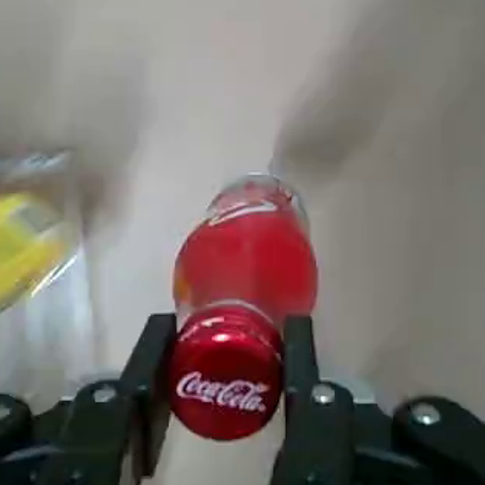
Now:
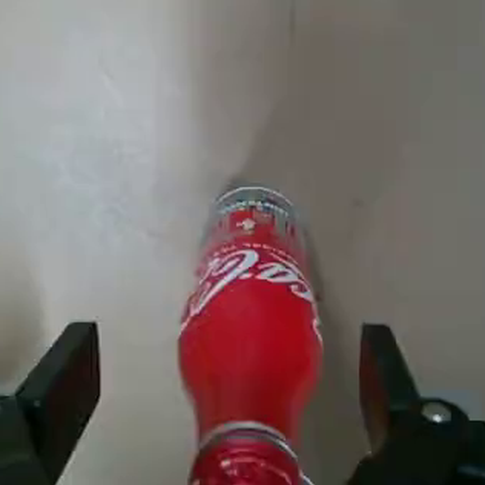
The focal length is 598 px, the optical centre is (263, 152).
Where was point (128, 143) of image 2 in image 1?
hidden
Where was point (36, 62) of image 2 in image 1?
hidden
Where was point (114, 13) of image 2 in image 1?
hidden
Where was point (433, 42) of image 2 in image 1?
out of view
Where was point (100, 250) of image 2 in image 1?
hidden
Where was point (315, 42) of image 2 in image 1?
[435, 299]
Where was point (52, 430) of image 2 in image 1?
on the gripper
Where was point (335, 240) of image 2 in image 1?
hidden
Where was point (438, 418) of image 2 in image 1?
on the gripper
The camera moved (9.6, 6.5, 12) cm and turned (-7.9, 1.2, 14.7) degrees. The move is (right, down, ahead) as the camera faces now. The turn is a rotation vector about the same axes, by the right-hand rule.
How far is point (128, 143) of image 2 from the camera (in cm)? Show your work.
Match in image 1: hidden, so can't triangulate
Depth ≈ 30.4 cm
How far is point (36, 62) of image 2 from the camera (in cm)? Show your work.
Match in image 1: hidden, so can't triangulate
Depth ≈ 29.3 cm
